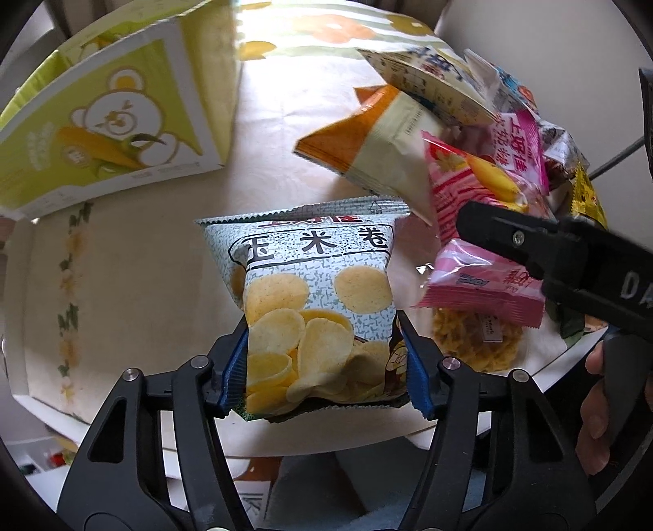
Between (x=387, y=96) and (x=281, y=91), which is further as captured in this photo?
(x=281, y=91)

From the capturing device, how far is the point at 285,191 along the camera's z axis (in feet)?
0.60

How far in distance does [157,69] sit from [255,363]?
0.478 feet

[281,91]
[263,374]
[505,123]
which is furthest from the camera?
[281,91]

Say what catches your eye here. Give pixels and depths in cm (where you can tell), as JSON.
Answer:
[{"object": "open green box", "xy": [106, 122]}, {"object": "table", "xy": [143, 266], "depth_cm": 15.2}, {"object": "chip bag", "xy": [314, 302], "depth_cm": 8.6}]

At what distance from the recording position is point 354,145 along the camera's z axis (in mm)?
151

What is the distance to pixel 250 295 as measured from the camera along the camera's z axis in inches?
3.51

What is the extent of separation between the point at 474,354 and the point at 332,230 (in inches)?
5.06

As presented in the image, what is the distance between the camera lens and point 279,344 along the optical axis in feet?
0.26

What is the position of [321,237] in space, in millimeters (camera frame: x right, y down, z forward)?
(-2, -6, 104)

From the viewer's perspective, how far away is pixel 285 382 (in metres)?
0.07

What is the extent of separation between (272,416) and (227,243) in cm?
7.5

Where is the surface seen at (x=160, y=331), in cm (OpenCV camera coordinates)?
(-11.3, 5.5, 13.9)

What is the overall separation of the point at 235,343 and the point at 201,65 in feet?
0.47

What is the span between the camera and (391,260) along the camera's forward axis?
174mm

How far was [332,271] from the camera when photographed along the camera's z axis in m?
0.09

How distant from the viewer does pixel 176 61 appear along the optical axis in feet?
0.28

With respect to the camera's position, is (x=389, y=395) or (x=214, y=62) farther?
(x=214, y=62)
